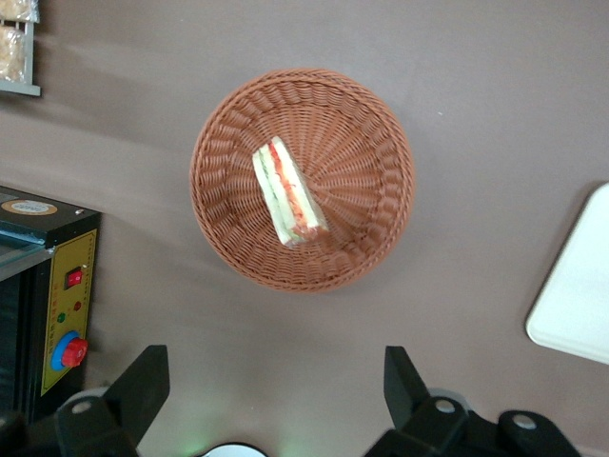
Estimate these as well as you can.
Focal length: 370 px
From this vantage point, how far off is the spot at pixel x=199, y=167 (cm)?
48.0
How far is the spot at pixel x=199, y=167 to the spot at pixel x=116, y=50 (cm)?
20.0
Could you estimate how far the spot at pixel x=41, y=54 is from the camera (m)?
0.501
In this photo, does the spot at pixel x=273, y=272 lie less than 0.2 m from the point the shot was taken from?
no
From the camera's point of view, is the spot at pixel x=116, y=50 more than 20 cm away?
yes
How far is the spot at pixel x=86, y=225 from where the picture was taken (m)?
0.519
